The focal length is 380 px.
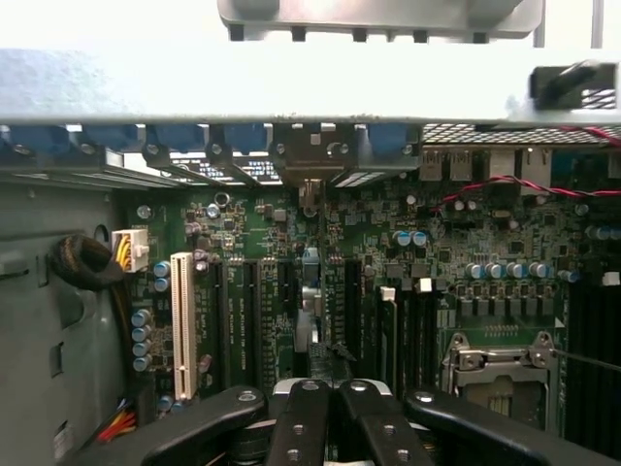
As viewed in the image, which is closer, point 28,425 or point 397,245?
point 28,425

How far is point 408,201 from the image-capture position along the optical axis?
0.735ft

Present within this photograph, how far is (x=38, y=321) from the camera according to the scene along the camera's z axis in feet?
0.531

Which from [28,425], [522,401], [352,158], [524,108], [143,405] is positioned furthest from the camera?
[522,401]

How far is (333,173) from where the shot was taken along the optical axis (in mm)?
141

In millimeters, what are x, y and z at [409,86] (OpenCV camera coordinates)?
(22, -32, 82)

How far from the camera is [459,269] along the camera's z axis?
0.237 metres

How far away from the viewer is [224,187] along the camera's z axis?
229mm

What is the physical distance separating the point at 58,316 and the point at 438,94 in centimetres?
18.5

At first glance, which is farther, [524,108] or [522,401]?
[522,401]

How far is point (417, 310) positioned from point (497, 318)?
53mm

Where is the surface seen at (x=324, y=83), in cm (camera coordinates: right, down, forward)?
(0.3, -3.3, 8.1)

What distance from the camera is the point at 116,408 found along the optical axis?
223mm

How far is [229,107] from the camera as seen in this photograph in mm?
81

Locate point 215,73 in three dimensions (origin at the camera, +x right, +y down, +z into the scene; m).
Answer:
(-0.020, -0.035, 0.080)

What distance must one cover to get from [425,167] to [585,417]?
0.195 m

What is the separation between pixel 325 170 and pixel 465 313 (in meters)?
0.157

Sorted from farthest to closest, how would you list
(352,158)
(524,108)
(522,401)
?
(522,401)
(352,158)
(524,108)

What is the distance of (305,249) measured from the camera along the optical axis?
23.3 centimetres

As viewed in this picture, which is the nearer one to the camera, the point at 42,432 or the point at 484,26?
the point at 42,432

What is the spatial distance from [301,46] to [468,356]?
0.218m

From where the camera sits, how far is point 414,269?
23.4cm
